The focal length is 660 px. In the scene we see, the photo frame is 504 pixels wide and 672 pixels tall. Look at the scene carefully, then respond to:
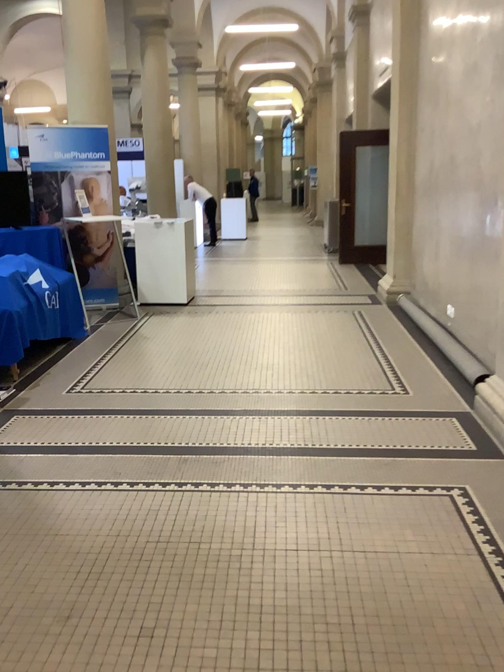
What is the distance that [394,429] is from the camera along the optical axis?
382 centimetres

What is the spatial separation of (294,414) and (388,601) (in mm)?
1827

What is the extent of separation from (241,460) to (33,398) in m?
1.69

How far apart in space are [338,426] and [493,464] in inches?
34.8

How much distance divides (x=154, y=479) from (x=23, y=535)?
0.71 m

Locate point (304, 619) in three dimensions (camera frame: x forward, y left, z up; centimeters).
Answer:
(225, -17, -94)

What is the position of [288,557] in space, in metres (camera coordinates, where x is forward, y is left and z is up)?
(2.60, -0.14, -0.86)

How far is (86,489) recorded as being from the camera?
3.17 m

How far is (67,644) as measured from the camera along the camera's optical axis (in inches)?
84.4

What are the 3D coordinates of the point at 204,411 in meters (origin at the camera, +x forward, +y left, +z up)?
(4.20, 0.30, -0.48)

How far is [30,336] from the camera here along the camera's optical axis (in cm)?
493

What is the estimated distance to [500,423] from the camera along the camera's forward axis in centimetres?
383

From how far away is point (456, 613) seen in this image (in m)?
2.28

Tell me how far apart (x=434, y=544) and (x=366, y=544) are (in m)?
0.27

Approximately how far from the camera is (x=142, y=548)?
2668 mm

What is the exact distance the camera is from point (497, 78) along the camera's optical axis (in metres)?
4.37

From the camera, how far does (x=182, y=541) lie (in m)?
2.71

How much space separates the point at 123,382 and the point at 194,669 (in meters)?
2.82
